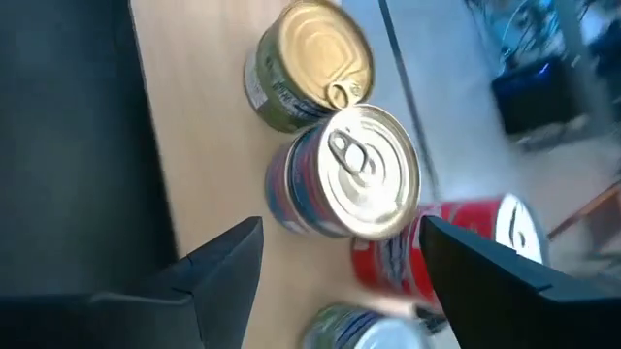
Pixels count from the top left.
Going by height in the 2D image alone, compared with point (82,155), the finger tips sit lower.
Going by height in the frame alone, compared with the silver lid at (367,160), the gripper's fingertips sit lower.
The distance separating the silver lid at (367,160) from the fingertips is 105 mm.
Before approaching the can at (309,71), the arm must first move 15 mm to the left and 46 mm up.
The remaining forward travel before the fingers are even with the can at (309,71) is 129 mm.
